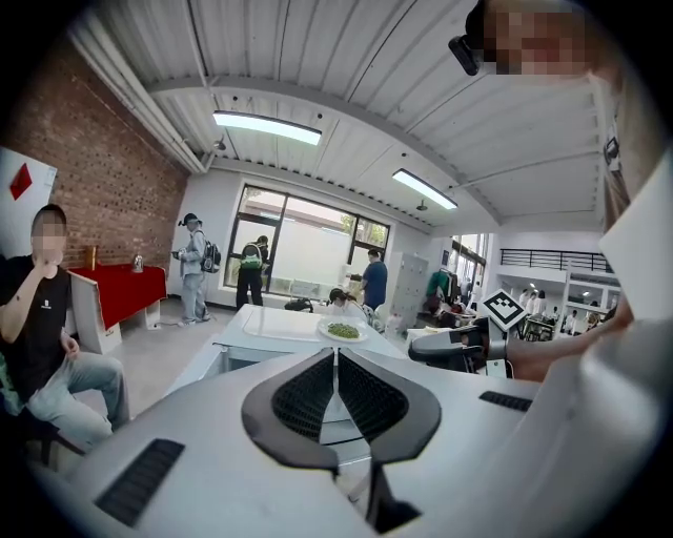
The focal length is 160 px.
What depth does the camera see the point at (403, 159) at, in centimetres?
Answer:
Approx. 188.8 centimetres
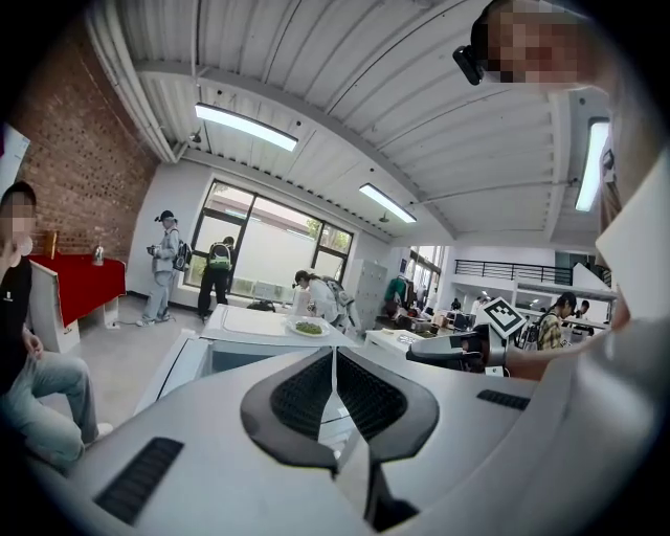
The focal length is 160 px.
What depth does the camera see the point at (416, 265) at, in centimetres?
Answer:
Approx. 548.9 centimetres
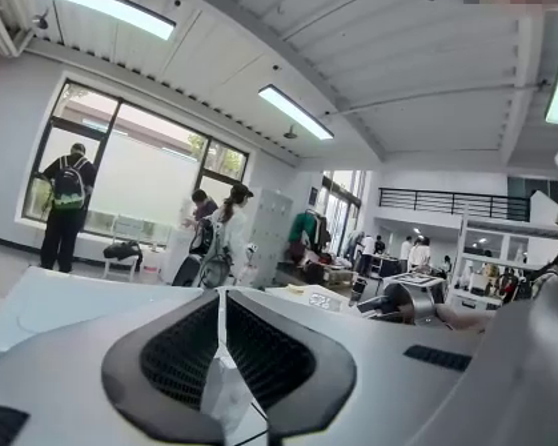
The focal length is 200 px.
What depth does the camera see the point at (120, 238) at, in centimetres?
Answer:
Approx. 224.6 centimetres
